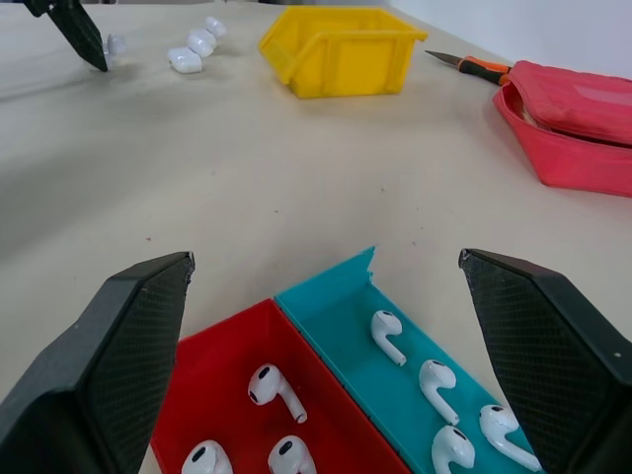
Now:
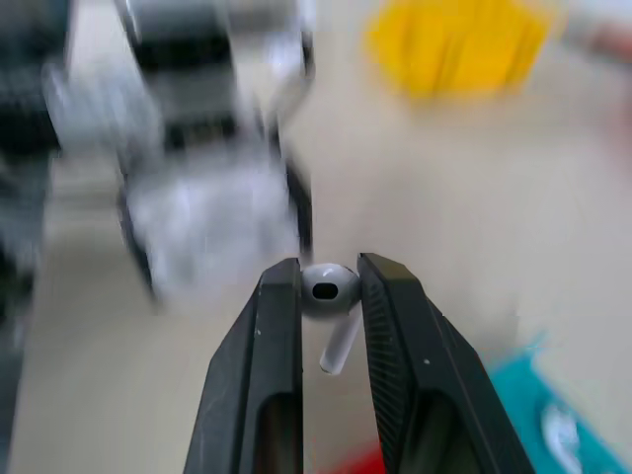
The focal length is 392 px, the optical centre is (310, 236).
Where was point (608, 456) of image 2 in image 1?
[418, 338]
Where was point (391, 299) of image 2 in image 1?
on the gripper
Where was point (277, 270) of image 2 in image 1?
on the gripper
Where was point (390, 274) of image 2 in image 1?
on the gripper
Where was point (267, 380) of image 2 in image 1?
on the gripper
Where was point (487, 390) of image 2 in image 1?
on the gripper
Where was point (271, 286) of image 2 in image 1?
on the gripper
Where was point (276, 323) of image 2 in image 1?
on the gripper
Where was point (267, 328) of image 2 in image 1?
on the gripper
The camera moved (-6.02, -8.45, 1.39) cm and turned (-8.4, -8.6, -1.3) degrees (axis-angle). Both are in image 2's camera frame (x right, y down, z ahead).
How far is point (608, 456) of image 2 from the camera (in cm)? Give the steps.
Match in image 1: (418, 338)
Lens distortion: small
Corrected for the turn = (418, 338) rotated by (8.4, 8.6, 1.3) degrees = (479, 285)
Parallax in y = 285 − 456 = -171 px
Pixels from centre = 285 − 236 = 49 px
Depth = (focal length × move down − pixels from centre × move ahead) ÷ parallax = (392 × (-8.45) − 49 × 1.39) ÷ (-171) = (-3312.4 − 68.11) ÷ (-171) = -3380.51 ÷ (-171) = 19.8 cm
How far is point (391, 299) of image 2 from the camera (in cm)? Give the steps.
Match in image 1: it moves with the camera, so can't triangulate
Depth ≈ 7.3 cm
